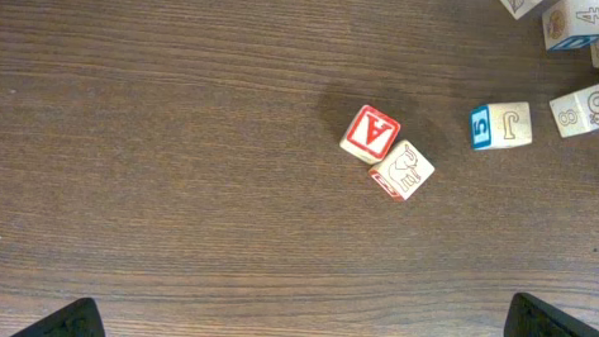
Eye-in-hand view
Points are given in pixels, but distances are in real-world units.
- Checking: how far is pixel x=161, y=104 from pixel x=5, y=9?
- 0.139 meters
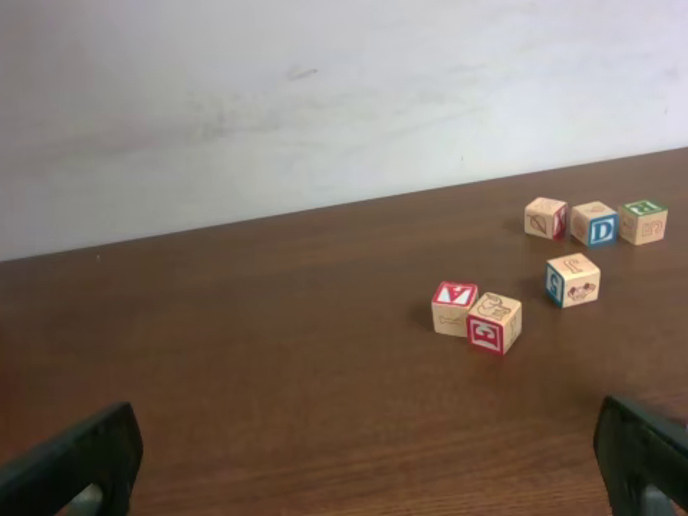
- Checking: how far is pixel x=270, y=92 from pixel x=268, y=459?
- 0.425 meters
